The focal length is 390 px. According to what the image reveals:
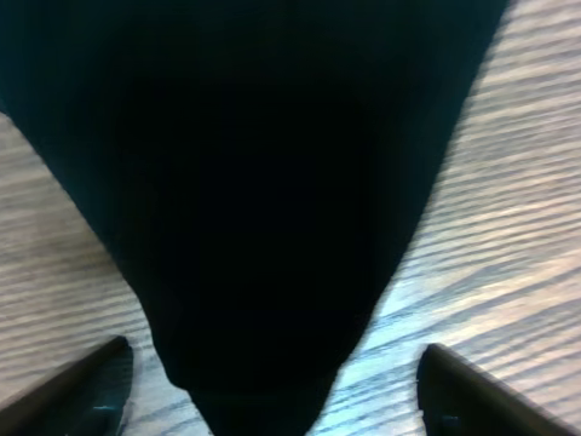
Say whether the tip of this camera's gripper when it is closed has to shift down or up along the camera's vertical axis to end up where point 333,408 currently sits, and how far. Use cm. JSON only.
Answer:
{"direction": "down", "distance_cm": 3.2}

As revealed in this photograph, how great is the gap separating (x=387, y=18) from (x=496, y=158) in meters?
0.05

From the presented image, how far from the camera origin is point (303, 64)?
93 mm

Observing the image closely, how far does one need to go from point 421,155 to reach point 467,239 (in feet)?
0.11

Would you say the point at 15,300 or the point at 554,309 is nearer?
the point at 15,300

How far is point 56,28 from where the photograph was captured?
0.277ft

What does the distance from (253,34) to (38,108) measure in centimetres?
5.3

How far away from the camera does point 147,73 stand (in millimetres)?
89

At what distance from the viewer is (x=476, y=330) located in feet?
0.43

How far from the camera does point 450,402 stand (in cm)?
7.8

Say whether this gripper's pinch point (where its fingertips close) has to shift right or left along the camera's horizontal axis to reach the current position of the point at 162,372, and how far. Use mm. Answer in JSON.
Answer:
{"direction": "left", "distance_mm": 37}

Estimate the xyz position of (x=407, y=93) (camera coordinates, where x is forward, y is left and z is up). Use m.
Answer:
(0.099, -0.029, 0.031)

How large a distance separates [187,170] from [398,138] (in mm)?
55

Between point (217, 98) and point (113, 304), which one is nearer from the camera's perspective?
point (217, 98)

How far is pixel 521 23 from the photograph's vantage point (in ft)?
0.33

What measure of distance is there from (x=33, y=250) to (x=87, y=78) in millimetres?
50

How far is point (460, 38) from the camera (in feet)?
0.32

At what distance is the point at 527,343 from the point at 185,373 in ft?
0.38

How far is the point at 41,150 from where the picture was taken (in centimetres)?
9.5

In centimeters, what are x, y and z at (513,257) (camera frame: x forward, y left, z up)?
(12.4, -6.9, -1.2)

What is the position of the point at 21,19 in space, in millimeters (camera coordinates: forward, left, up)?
(83, 59, 43)

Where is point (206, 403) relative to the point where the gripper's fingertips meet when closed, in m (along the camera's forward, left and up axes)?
(0.031, 0.023, -0.026)

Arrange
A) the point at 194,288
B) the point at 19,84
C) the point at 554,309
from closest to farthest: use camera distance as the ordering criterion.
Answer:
the point at 19,84, the point at 194,288, the point at 554,309

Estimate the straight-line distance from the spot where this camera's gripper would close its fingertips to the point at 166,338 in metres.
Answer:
0.04

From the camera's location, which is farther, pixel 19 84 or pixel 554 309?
pixel 554 309

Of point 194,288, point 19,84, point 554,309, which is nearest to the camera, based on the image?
point 19,84

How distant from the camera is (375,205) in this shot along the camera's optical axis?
108 mm
